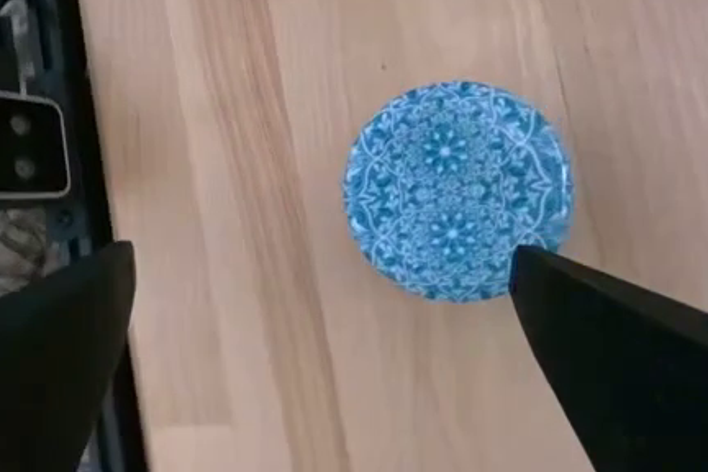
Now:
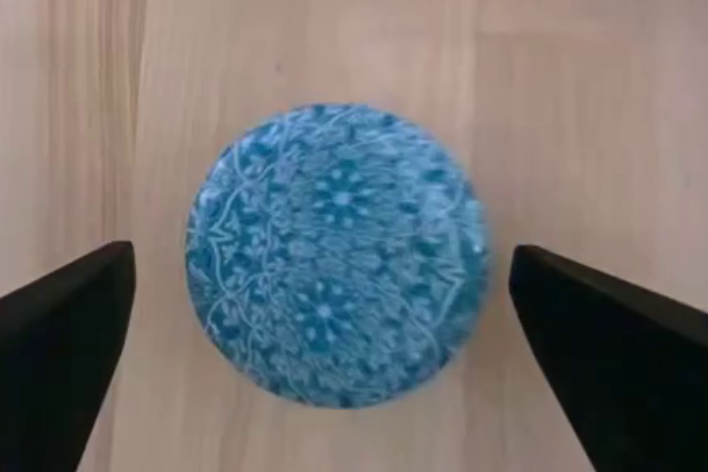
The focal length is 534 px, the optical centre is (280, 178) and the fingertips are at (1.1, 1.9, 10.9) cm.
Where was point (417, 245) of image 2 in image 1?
[509, 170]
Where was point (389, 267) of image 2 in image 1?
[492, 192]
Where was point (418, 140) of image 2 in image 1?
[491, 94]
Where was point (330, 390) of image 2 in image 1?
[470, 287]
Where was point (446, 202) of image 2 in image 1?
[522, 134]
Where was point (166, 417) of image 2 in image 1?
[364, 339]
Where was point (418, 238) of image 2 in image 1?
[508, 165]
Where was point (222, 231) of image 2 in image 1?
[367, 195]
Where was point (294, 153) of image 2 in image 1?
[402, 129]
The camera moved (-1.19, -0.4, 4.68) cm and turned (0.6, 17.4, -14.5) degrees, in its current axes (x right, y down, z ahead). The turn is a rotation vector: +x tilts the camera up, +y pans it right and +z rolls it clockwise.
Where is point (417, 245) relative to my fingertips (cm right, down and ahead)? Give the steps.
Match in image 1: (509, 170)
Lens distortion: small
With the camera's turn undone = (509, 170) rotated by (-0.6, -17.4, 14.5) degrees = (331, 210)
Disparity in x = 331 - 417 = -86 px
Pixels from centre = 331 - 280 = 51 px
Depth = (focal length * move right - pixels from centre * move ahead) / disparity = (534 * (-1.19) - 51 * 4.68) / (-86) = (-635.46 - 238.68) / (-86) = -874.14 / (-86) = 10.2 cm
Right of the camera = (x - centre x) * depth / focal length = (417 - 280) * 10.2 / 534 = 2.6 cm
Down from the camera = (y - centre y) * depth / focal length = (245 - 178) * 10.2 / 534 = 1.3 cm
Offset = (right, down, depth) - fingertips = (2.6, 1.3, 10.2) - (1.1, 1.9, 10.9) = (1.5, -0.6, -0.7) cm
If I closed now, would that point be between the fingertips? yes
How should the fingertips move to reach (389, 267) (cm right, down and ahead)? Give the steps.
Match in image 1: (492, 192)
Lens distortion: small
With the camera's turn undone = (492, 192) rotated by (-0.6, -17.4, 14.5) degrees = (311, 226)
Disparity in x = 311 - 389 = -78 px
Pixels from centre = 311 - 280 = 31 px
Depth = (focal length * move right - pixels from centre * move ahead) / disparity = (534 * (-1.19) - 31 * 4.68) / (-78) = (-635.46 - 145.08) / (-78) = -780.54 / (-78) = 10.0 cm
Right of the camera = (x - centre x) * depth / focal length = (389 - 280) * 10.0 / 534 = 2.0 cm
Down from the camera = (y - centre y) * depth / focal length = (267 - 178) * 10.0 / 534 = 1.7 cm
Offset = (right, down, depth) - fingertips = (2.0, 1.7, 10.0) - (1.1, 1.9, 10.9) = (0.9, -0.2, -0.9) cm
If I closed now, would that point be between the fingertips? yes
